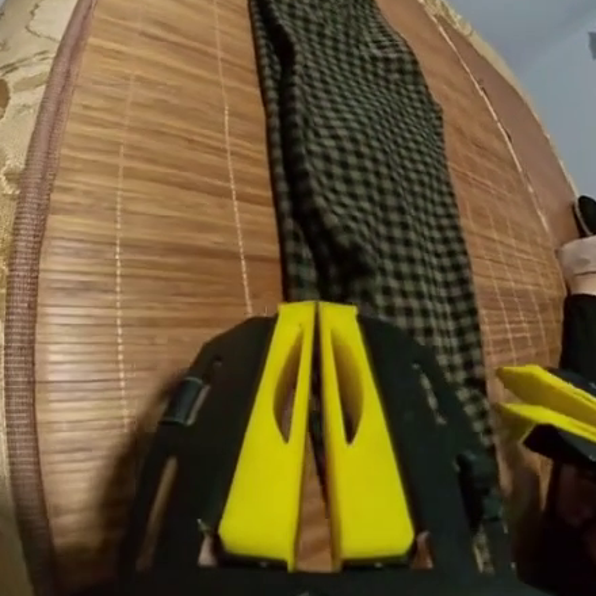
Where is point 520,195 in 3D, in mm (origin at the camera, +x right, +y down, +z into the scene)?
(412, -195, 628)

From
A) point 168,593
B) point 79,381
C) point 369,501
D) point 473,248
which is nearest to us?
point 168,593

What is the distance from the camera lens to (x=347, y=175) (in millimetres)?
279

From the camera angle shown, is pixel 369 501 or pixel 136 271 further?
pixel 136 271

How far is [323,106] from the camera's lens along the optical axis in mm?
301

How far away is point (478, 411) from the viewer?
279mm

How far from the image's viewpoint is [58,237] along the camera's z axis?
0.156m

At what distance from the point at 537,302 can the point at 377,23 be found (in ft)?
1.520

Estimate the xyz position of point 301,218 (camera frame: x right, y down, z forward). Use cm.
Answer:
(0.2, -5.1, 24.2)

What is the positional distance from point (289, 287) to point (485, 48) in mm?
1539

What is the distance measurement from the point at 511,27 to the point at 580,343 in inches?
88.32

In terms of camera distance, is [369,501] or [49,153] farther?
[49,153]

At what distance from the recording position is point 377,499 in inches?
2.61

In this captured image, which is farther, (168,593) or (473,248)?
(473,248)

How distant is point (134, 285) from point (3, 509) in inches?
4.46

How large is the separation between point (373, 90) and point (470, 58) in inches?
31.47

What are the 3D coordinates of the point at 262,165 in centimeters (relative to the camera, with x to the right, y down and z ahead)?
(-2.5, -9.0, 25.4)

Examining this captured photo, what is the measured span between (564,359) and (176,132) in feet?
1.908

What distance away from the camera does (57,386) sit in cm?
13.6

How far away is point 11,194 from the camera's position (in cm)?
15.1

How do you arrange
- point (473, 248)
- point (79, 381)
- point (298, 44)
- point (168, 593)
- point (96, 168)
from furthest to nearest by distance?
point (473, 248) → point (298, 44) → point (96, 168) → point (79, 381) → point (168, 593)

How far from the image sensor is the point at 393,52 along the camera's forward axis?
0.433 m

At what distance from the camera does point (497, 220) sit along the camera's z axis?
0.499 meters
